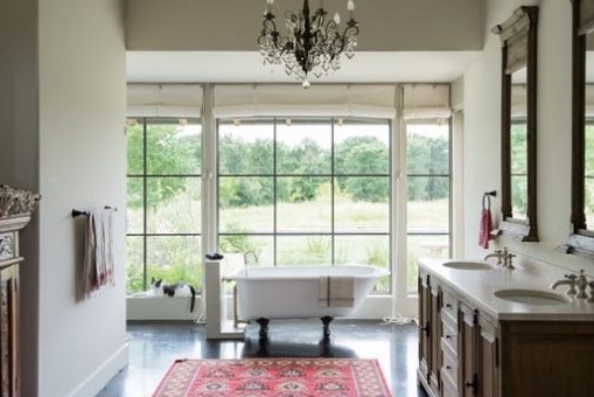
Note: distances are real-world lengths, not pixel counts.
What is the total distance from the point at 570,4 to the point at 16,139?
3258 millimetres

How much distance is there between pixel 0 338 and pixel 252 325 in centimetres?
350

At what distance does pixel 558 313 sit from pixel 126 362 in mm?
3622

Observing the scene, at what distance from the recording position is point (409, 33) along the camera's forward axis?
15.0 ft

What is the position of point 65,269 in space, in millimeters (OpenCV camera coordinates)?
(-1503, 459, 3485)

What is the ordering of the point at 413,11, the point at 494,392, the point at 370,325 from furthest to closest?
1. the point at 370,325
2. the point at 413,11
3. the point at 494,392

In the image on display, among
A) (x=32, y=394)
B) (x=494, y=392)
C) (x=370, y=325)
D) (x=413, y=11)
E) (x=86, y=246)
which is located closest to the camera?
(x=494, y=392)

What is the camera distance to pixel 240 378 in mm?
4236

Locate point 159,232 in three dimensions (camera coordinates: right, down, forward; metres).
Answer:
(-1.60, 0.40, 6.21)

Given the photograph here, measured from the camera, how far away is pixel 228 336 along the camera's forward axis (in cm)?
536

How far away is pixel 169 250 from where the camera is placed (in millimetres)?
6211

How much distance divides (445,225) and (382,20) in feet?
8.73

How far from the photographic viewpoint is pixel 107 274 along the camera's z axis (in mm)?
4020

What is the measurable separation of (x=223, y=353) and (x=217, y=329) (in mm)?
478

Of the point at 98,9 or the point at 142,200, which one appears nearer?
the point at 98,9

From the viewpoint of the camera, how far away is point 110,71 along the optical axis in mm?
4275

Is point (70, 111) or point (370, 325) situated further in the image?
point (370, 325)

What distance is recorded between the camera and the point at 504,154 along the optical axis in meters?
3.90

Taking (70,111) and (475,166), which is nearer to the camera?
(70,111)

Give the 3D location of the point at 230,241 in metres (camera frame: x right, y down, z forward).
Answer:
(-0.78, 0.50, 6.24)

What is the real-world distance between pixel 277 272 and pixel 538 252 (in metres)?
3.08

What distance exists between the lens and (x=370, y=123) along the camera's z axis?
6.21 metres

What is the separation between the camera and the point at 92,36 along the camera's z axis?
3888mm
